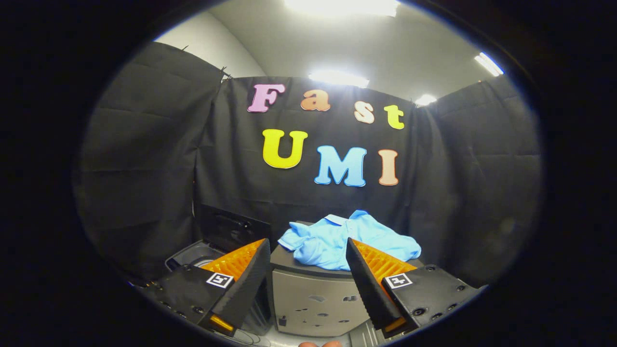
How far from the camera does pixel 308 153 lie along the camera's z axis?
110.8 cm

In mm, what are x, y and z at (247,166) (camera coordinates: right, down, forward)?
(-463, -106, 1048)

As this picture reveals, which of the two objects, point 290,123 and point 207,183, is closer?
point 207,183

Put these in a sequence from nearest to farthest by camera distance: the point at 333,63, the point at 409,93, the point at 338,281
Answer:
the point at 338,281 < the point at 333,63 < the point at 409,93

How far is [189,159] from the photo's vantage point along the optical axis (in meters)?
0.834

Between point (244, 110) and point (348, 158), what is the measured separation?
0.893m

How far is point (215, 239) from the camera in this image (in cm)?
56.6

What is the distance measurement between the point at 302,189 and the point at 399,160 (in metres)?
0.767

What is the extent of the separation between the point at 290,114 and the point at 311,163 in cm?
45.9

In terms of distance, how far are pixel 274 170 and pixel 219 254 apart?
731 mm

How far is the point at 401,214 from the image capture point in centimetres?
102.0

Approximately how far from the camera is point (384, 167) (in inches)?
41.79

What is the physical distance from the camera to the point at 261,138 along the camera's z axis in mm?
1078

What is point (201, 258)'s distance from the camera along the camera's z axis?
1.700 feet

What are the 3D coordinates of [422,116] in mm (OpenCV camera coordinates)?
(979, -650, 1043)

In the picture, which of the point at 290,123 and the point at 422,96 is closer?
the point at 290,123

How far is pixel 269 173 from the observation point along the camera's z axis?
1.087 meters
